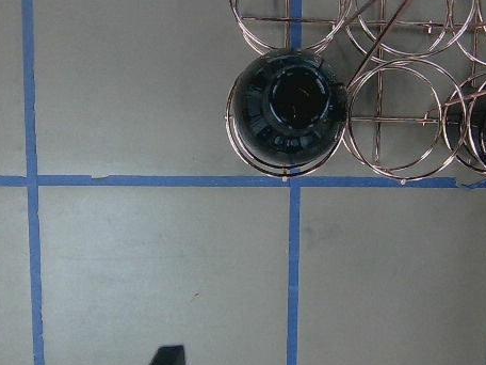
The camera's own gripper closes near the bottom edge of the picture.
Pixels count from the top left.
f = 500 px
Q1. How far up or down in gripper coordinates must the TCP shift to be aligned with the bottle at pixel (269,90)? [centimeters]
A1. Up 8.9cm

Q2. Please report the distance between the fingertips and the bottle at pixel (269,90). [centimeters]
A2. About 16.4cm

